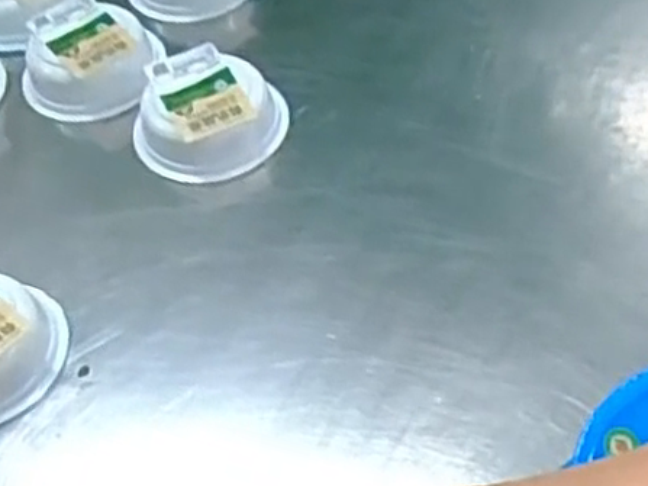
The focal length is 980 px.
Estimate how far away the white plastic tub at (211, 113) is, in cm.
72.5
